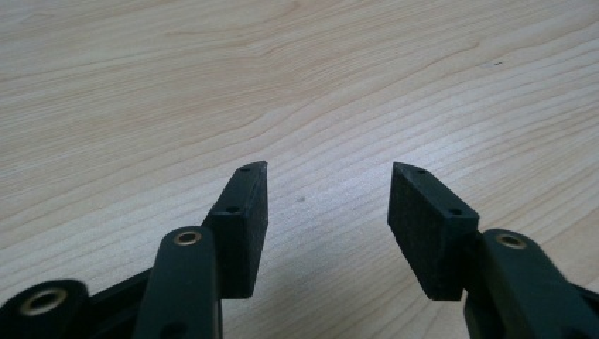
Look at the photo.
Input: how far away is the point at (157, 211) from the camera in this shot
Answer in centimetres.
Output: 13.5 cm or so.
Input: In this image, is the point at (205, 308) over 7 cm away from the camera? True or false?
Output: False
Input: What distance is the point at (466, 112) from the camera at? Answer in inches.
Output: Close to 6.7 in.
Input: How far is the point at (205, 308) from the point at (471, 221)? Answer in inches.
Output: 2.3 in
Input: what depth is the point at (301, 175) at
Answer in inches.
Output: It's roughly 5.8 in from the lens.
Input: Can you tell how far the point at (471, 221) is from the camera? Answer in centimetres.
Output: It's about 6.9 cm away.
